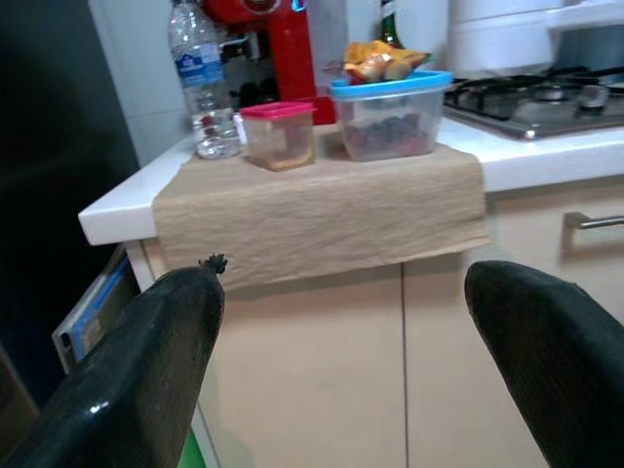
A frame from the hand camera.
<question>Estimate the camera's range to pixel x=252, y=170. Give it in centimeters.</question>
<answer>48.5 centimeters</answer>
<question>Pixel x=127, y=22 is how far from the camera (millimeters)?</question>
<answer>821 millimeters</answer>
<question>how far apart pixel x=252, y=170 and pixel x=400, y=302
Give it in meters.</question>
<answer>0.244 meters</answer>
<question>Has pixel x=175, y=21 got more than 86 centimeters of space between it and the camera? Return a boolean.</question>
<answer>false</answer>
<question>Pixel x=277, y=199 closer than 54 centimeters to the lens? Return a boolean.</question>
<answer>true</answer>
